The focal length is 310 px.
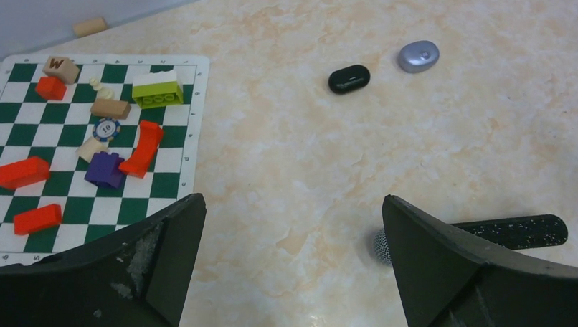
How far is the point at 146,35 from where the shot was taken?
52.9 cm

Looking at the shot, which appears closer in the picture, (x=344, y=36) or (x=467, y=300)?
(x=467, y=300)

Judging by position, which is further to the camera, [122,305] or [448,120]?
[448,120]

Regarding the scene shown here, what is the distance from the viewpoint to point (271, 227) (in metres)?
0.403

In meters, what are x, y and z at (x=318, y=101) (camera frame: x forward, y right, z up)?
(0.477, 0.045, 0.095)

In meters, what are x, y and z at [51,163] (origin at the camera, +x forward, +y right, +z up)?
(0.436, -0.336, -0.001)

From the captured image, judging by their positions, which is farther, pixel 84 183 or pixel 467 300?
pixel 84 183

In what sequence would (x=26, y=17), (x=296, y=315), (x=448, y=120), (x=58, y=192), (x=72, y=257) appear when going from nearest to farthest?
(x=72, y=257) → (x=296, y=315) → (x=58, y=192) → (x=448, y=120) → (x=26, y=17)

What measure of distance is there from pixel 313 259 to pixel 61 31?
1.874 ft

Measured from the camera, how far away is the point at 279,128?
0.459 m

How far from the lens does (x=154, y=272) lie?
0.319ft

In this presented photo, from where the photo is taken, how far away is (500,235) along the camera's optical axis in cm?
36.6

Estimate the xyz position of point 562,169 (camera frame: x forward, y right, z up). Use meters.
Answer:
(0.433, 0.389, -0.009)

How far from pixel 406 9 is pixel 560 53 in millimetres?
263

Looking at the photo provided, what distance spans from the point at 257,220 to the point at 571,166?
0.451 m

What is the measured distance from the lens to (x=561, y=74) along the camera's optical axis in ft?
1.625

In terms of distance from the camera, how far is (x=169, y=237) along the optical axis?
0.108 meters

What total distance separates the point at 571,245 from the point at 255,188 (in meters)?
0.416

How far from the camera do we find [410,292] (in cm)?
11.3

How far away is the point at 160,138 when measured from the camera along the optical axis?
448mm

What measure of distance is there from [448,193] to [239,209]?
0.285m

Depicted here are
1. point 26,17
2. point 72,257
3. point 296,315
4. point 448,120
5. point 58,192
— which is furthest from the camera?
point 26,17

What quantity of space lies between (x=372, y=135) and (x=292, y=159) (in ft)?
0.403
